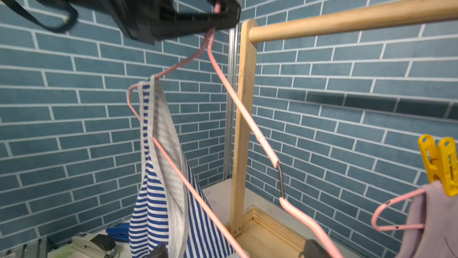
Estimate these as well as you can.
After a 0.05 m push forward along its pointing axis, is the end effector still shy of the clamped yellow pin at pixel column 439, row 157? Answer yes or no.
yes
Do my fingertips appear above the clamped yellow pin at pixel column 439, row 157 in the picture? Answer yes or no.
no
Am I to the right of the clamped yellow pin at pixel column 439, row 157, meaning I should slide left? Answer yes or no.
no
